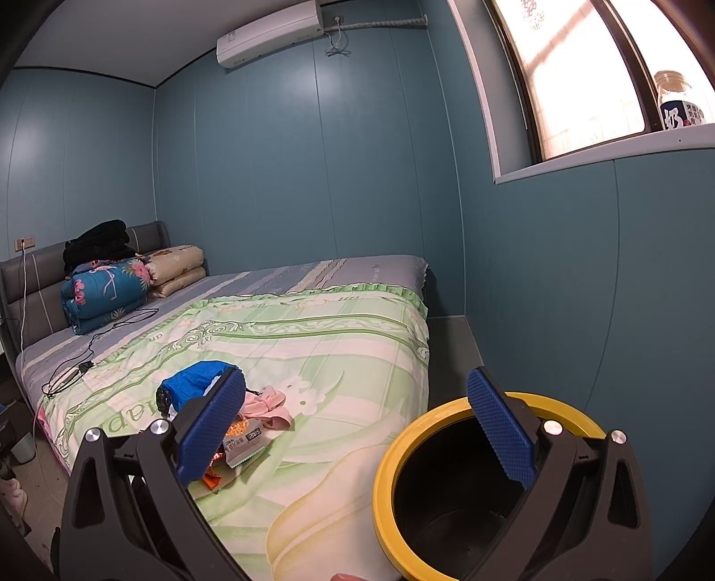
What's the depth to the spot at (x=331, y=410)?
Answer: About 14.8 inches from the camera.
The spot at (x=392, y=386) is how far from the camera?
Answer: Its depth is about 17.3 inches.
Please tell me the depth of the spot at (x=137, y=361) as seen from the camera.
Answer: 24.3 inches from the camera.
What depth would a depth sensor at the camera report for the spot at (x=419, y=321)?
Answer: Roughly 30.5 inches.
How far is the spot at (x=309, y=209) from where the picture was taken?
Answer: The spot at (x=309, y=209) sits about 73.7 inches away.
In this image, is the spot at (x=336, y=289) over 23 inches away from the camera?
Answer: yes
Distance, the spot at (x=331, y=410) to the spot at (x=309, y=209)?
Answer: That's roughly 67.0 inches.
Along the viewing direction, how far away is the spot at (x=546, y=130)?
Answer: Roughly 25.3 inches.
